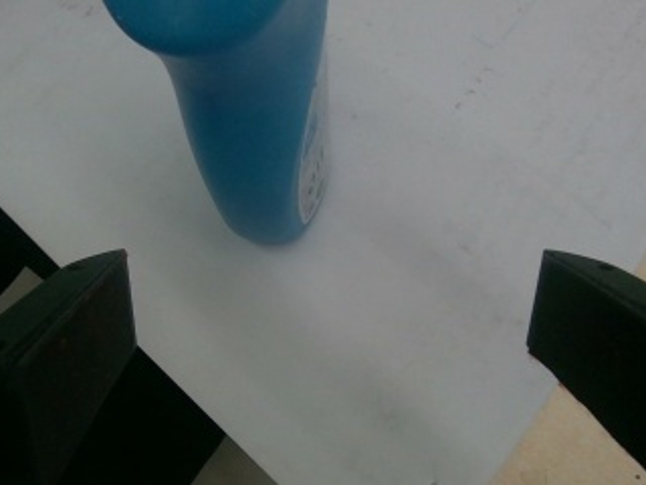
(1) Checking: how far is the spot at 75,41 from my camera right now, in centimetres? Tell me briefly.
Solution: From the viewpoint of this photo, the spot at 75,41 is 29.1 centimetres away.
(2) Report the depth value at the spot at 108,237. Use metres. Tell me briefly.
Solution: In this image, the depth of the spot at 108,237 is roughly 0.258 metres.
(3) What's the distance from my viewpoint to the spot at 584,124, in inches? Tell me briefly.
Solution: The depth of the spot at 584,124 is 10.1 inches.
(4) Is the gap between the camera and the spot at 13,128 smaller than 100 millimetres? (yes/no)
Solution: no
